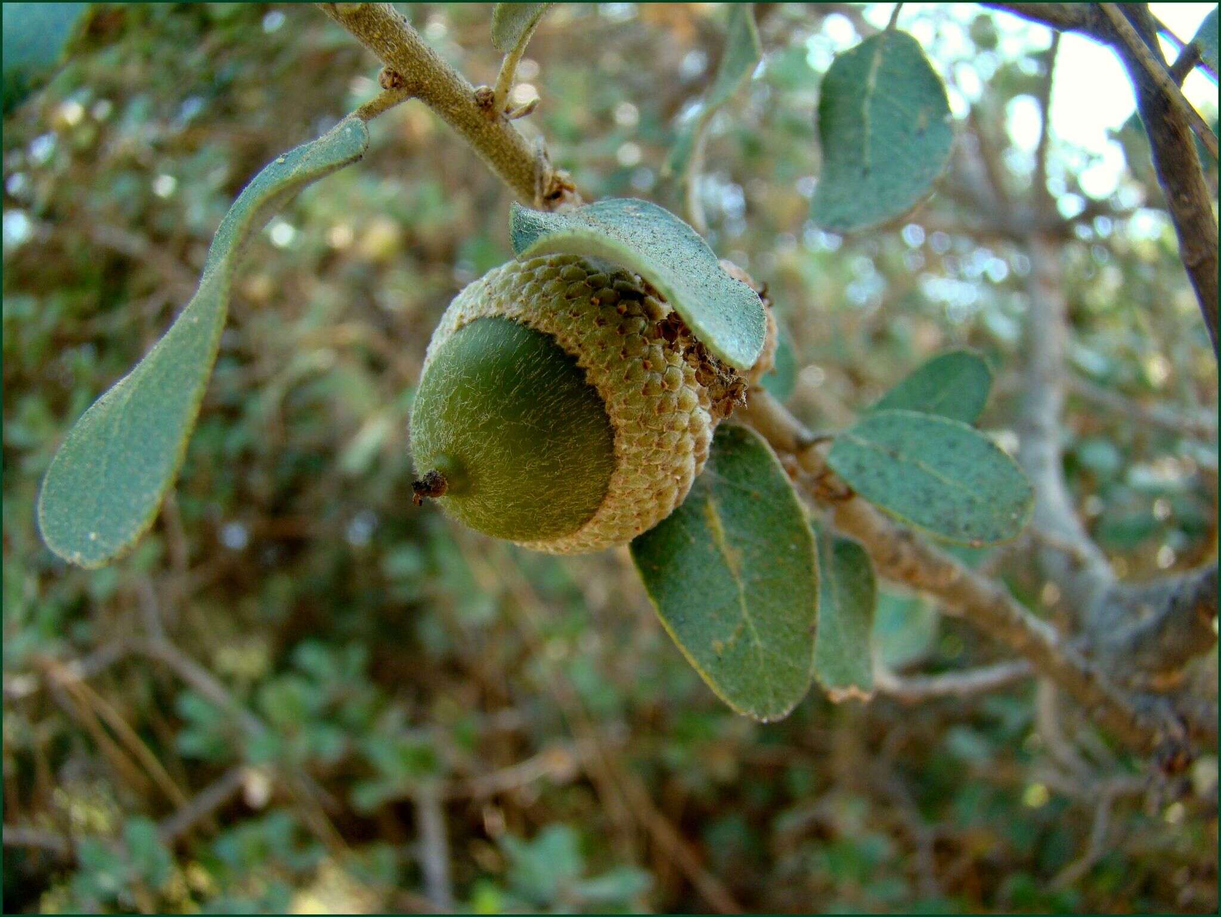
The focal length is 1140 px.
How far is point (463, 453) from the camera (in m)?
0.080
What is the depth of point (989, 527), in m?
0.088
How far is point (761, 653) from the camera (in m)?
0.082
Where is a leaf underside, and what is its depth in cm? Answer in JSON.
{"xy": [166, 381], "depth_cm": 6.2}
